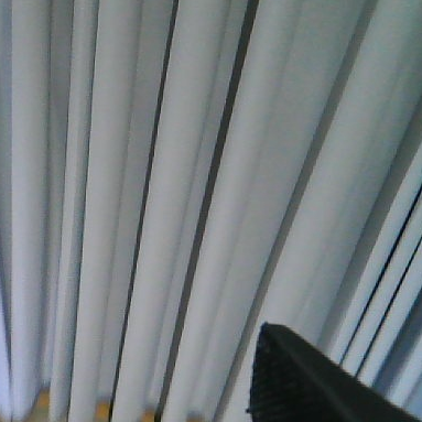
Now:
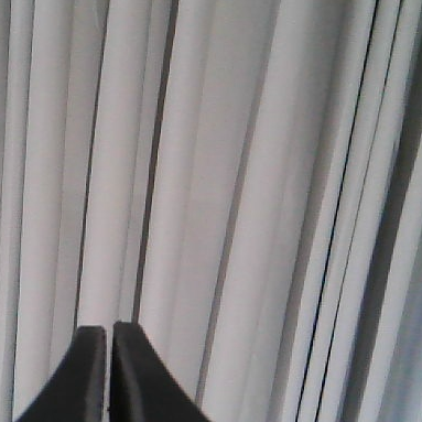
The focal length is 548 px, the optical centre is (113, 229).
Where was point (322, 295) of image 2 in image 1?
[413, 206]
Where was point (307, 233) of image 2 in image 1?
[411, 139]
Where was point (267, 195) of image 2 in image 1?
[370, 97]
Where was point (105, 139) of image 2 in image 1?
[186, 26]
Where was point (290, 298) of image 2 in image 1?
[376, 204]
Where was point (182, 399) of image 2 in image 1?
on the gripper
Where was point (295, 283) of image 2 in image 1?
[385, 191]
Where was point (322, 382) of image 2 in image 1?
[395, 289]
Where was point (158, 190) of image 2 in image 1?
[242, 86]
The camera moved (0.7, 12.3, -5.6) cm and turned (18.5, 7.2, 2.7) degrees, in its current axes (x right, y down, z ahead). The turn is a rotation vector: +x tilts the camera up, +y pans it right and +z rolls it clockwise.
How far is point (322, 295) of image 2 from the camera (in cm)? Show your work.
In image 1: (413, 206)
Lens distortion: too large to triangulate
Estimated depth ≈ 99.5 cm
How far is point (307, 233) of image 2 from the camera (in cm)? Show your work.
In image 1: (411, 139)
Lens distortion: too large to triangulate
Estimated depth ≈ 96.5 cm
